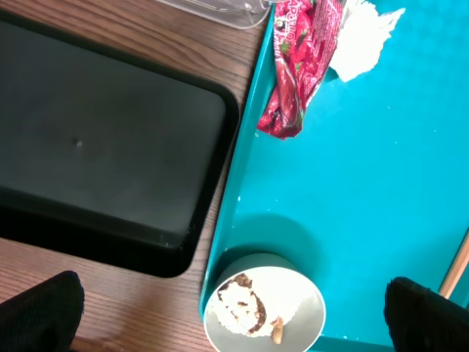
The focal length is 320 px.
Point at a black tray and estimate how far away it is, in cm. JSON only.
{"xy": [79, 135], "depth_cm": 29.6}
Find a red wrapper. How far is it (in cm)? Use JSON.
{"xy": [307, 20], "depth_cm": 25.4}
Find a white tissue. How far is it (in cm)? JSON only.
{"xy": [367, 27], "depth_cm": 25.2}
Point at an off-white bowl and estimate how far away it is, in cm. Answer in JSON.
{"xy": [305, 327], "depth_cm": 34.0}
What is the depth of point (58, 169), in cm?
30.4
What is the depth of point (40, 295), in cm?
7.6
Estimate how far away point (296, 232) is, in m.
0.340
